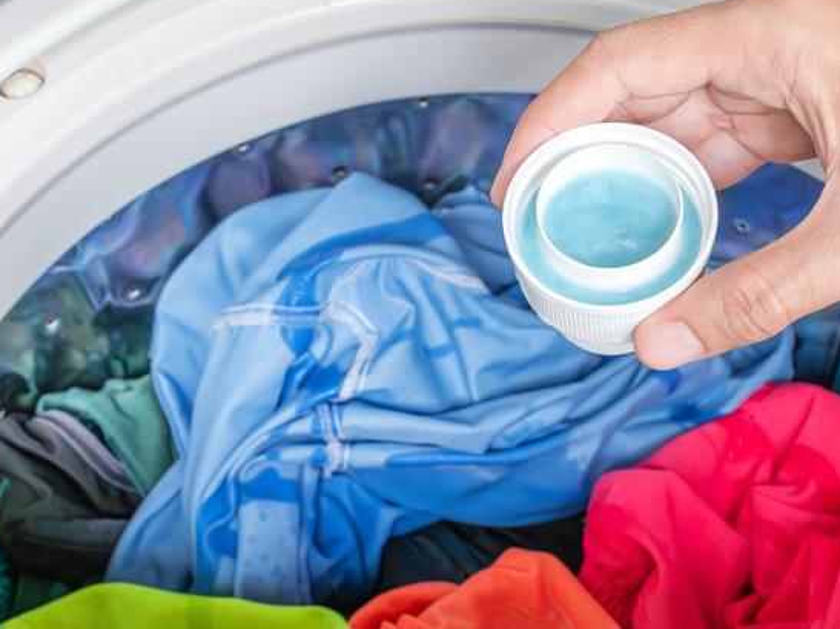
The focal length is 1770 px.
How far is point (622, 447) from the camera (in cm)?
62.5
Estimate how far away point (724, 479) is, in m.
0.610
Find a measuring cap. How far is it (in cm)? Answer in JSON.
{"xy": [607, 230], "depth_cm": 48.2}
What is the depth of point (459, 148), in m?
0.649
